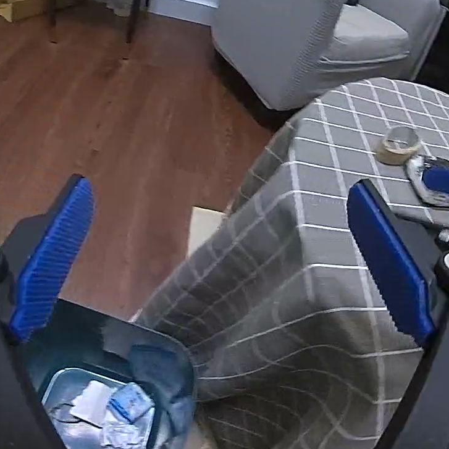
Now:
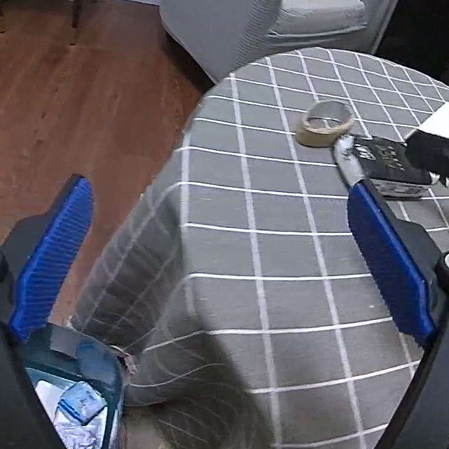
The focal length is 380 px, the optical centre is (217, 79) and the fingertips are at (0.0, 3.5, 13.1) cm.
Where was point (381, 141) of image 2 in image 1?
[444, 162]
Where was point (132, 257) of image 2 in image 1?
[230, 259]
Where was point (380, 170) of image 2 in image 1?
[444, 185]
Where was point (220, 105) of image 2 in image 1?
[313, 127]
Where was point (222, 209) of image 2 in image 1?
[327, 213]
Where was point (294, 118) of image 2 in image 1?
[374, 140]
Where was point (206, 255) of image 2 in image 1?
[319, 252]
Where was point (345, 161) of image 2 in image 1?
[417, 177]
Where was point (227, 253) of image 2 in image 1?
[335, 249]
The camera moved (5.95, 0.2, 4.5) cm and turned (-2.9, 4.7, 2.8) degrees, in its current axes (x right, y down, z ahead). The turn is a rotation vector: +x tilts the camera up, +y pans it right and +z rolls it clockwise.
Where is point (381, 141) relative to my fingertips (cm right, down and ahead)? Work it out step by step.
Same point in image 1: (444, 162)
Lens distortion: too large to triangulate
Depth ≈ 28.6 cm
Right of the camera ≈ 13.3 cm
Down from the camera ≈ 5.0 cm
Offset = (right, down, depth) − fingertips = (13.3, 5.0, 28.6) − (0.0, 3.5, 13.1) = (13.3, 1.5, 15.5) cm
Is that point where the fingertips would close? no
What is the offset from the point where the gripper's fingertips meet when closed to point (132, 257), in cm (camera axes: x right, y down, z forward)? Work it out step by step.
Same point in image 1: (230, 259)
Lens distortion: too large to triangulate
Depth ≈ 27.4 cm
Right of the camera ≈ -6.8 cm
Down from the camera ≈ 14.2 cm
Offset = (right, down, depth) − fingertips = (-6.8, 14.2, 27.4) − (0.0, 3.5, 13.1) = (-6.8, 10.7, 14.3) cm
Is that point where the fingertips would close? no
